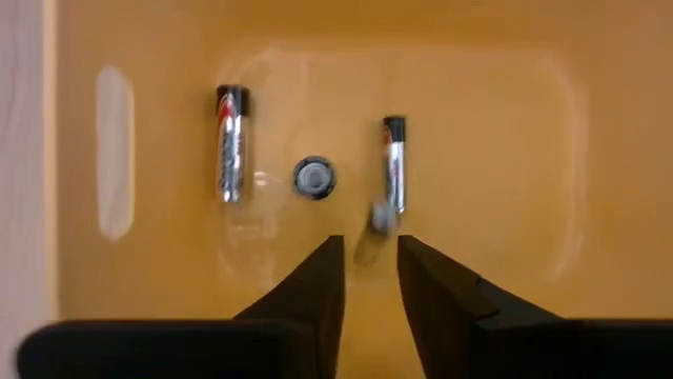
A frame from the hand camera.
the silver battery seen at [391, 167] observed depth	155 millimeters
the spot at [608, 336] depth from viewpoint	36 millimeters
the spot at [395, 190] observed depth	156 millimeters
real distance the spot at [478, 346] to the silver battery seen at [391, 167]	102 millimeters
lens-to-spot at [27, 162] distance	147 millimeters
